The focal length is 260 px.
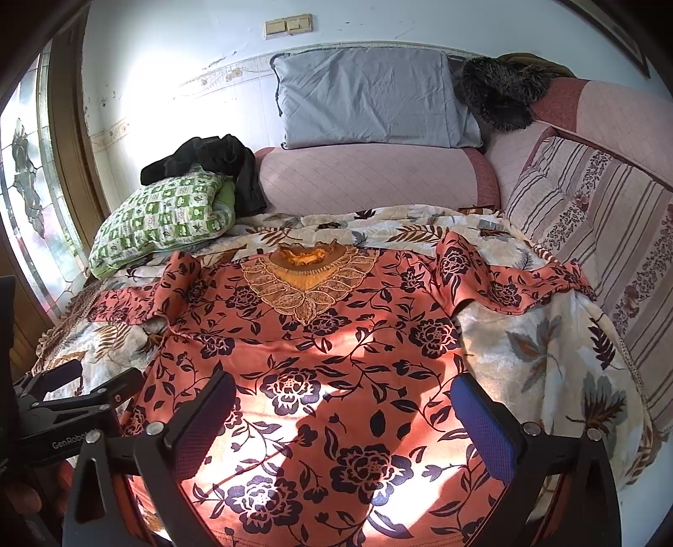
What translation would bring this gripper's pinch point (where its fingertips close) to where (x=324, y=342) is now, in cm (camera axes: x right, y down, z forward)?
(-2.5, 2.6, 21.4)

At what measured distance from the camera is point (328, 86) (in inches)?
23.31

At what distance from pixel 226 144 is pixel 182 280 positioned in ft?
1.482

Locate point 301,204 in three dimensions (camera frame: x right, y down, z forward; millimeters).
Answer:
(-109, -247, 665)

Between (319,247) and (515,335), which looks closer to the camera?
(515,335)

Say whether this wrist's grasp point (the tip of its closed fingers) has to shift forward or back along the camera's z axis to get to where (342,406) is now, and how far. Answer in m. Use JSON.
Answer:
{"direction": "forward", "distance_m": 0.152}

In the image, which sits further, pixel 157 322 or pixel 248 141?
pixel 248 141

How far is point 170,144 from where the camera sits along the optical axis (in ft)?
2.539

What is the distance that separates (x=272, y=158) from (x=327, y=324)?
56.6 cm

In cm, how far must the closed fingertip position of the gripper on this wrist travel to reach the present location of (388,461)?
16.6

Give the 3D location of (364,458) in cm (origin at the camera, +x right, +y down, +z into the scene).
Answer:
(2.3, 16.6, 22.6)

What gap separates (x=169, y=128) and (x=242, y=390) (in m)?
1.096

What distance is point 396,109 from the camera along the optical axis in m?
0.619

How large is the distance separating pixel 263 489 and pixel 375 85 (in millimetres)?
938

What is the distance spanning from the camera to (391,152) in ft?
2.130

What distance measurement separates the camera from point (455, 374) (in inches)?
11.62

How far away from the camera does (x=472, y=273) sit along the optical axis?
38.2 cm

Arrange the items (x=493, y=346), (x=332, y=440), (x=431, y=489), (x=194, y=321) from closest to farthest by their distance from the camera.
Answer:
(x=431, y=489) < (x=332, y=440) < (x=493, y=346) < (x=194, y=321)

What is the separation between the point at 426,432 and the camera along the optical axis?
9.56 inches

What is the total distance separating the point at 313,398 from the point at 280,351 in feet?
0.273

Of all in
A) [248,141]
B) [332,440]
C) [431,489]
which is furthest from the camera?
[248,141]

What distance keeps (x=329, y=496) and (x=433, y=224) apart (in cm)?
62.7

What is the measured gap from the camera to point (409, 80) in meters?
0.572

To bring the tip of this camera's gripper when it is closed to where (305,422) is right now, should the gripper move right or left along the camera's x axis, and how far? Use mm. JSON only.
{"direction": "left", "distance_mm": 42}

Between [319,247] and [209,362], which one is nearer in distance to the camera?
[209,362]

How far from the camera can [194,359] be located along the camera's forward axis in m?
0.329

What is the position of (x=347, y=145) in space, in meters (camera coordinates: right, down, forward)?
(0.018, -0.446, 0.676)
